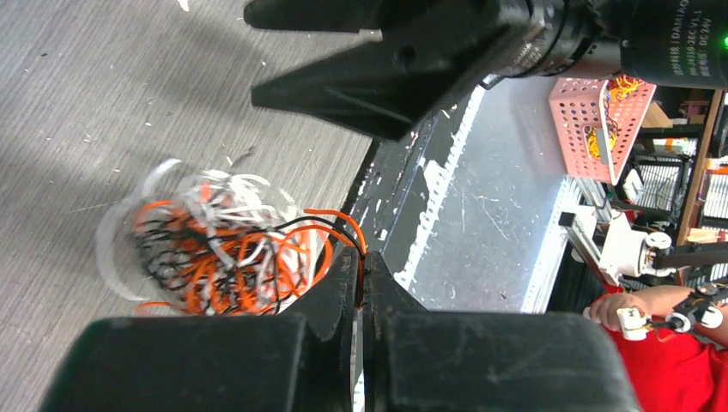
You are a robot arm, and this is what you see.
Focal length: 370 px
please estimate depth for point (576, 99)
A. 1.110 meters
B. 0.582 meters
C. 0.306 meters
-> B. 0.582 meters
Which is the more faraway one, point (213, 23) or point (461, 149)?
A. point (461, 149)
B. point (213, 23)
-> A. point (461, 149)
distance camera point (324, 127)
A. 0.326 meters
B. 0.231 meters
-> A. 0.326 meters
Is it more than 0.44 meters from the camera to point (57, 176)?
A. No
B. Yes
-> A. No
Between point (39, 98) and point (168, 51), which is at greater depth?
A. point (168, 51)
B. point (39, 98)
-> A. point (168, 51)
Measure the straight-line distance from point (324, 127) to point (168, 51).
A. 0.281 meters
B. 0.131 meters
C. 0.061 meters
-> B. 0.131 meters
